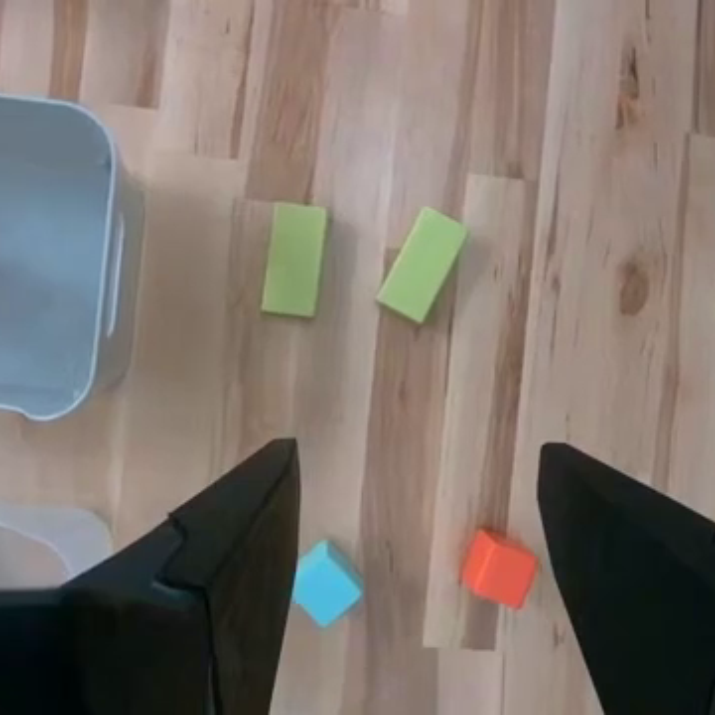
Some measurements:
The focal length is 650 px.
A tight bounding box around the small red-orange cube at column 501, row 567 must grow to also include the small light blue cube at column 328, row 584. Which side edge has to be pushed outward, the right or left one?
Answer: left
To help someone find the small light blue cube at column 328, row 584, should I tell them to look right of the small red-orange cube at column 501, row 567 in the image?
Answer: no
